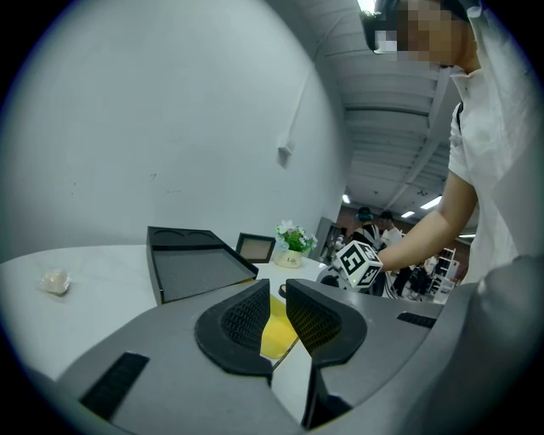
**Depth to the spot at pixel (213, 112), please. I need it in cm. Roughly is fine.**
About 36 cm from the camera.

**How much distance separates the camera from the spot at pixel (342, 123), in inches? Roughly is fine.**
Its depth is about 53 in.

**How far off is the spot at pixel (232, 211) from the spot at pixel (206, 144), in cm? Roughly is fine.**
Close to 29 cm.

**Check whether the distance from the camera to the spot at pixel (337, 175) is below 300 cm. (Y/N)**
Y

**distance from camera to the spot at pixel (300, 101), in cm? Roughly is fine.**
Estimated at 66 cm.

